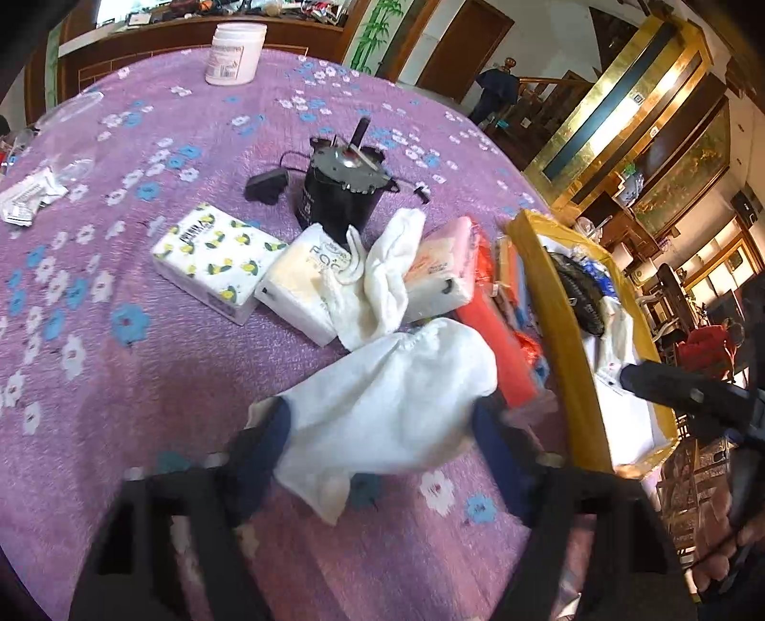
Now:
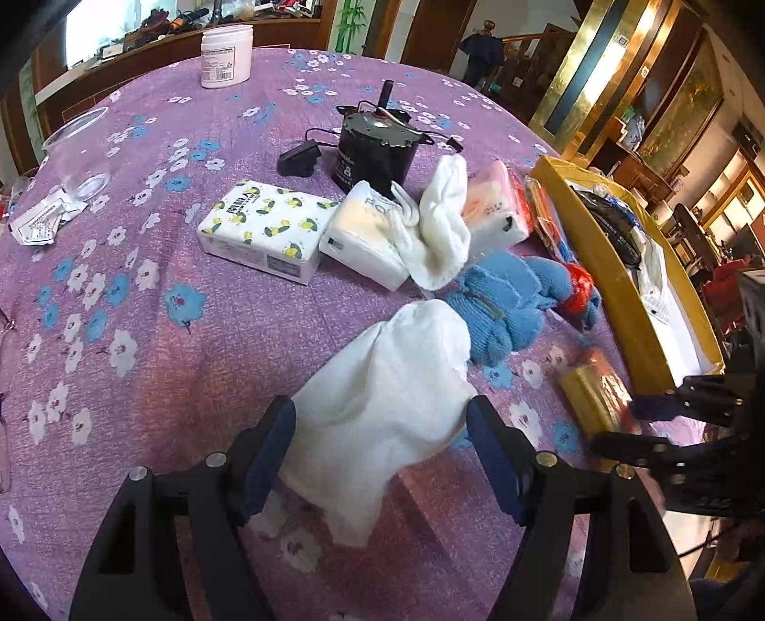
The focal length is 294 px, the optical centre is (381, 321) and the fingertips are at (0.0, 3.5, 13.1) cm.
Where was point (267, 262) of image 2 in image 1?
[208, 297]
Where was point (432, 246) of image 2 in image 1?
[371, 303]
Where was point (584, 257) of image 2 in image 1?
[544, 322]
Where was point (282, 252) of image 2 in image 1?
[220, 293]
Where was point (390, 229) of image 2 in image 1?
[324, 286]
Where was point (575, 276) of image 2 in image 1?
[522, 345]
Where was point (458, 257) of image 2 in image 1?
[387, 324]
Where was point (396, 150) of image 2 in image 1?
[357, 195]
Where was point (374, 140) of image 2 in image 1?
[335, 182]
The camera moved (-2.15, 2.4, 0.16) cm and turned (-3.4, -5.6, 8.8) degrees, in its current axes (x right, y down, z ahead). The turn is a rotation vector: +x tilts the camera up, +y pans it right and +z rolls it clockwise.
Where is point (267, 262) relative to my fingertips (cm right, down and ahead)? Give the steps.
Same point in image 1: (208, 297)
Lens distortion: too large to triangulate
Depth ≈ 14.8 cm
Right of the camera ≈ -6.1 cm
Down from the camera ≈ -3.2 cm
From the fingertips = (right, down, depth) - fingertips = (-6.1, -3.2, 14.8) - (0.0, 3.5, 13.1) = (-6.1, -6.7, 1.7) cm
Between the fingers? no
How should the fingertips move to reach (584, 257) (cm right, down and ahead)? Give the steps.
Same point in image 1: (544, 322)
Lens distortion: too large to triangulate
Depth ≈ 23.6 cm
Right of the camera ≈ 20.2 cm
Down from the camera ≈ -6.4 cm
From the fingertips = (right, down, depth) - fingertips = (20.2, -6.4, 23.6) - (0.0, 3.5, 13.1) = (20.2, -9.9, 10.5) cm
Between the fingers? no
